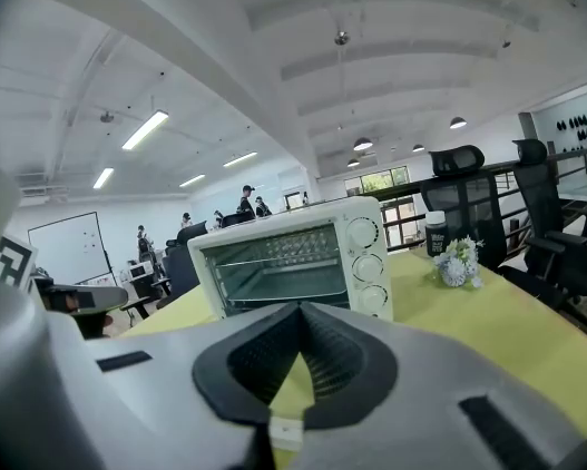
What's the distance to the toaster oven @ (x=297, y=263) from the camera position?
0.59 m
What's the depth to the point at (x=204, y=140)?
3.77 m
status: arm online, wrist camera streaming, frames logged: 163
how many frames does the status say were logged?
163 frames
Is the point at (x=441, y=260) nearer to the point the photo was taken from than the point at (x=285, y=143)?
Yes
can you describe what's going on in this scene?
a gripper is pointed at a white toaster oven sitting on a yellow tabletop, with a dark bottle and some pale flowers off to the right. behind it is a big bright room with a white ceiling, hanging lights, black office chairs and a whiteboard. a few people in dark clothes seem to be in the background too.
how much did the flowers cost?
i can't tell what they cost from a photo.
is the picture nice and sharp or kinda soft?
it's kinda soft, with a hazy look and blurry detail in places.
